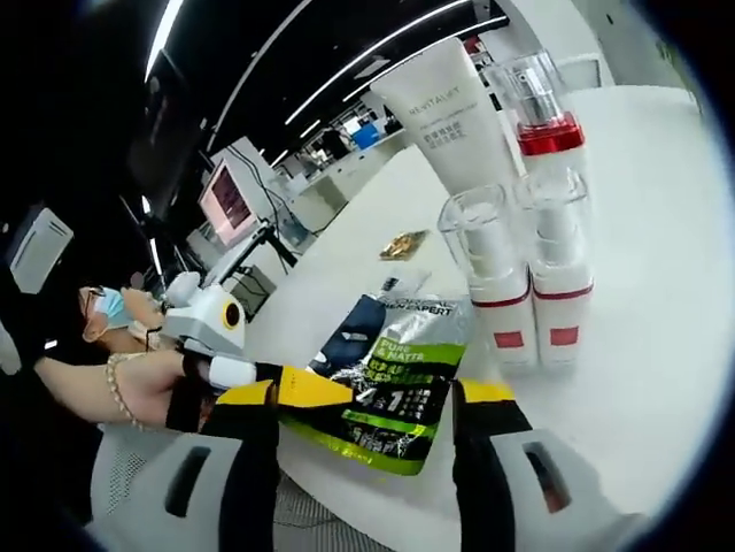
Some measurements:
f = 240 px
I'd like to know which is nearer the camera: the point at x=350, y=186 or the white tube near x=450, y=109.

The white tube near x=450, y=109.

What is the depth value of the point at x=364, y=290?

About 13.1 inches.

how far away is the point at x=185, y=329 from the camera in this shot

About 6.3 inches.

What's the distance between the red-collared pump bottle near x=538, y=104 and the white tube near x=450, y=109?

About 1.9 inches.

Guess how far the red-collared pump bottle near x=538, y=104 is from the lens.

About 2.7 inches.

